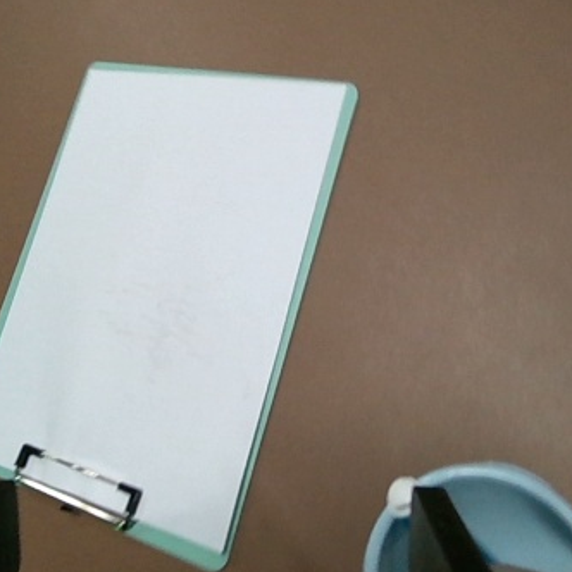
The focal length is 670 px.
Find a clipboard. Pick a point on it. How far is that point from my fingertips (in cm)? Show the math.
Where the fingertips would meet: pixel (220, 500), depth ≈ 16.4 cm
Clipboard: pixel (128, 379), depth ≈ 43.0 cm
Ahead = object depth − fingertip depth = 43.0 − 16.4 = 26.6 cm
Right of the fingertips ≈ -7.7 cm
Down from the fingertips ≈ 1.9 cm
Total distance = √(ahead² + right² + down²) = √(26.6² + (-7.7)² + 1.9²) = 27.8 cm
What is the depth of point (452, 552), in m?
0.12
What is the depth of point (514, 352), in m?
0.35
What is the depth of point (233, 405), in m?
0.40
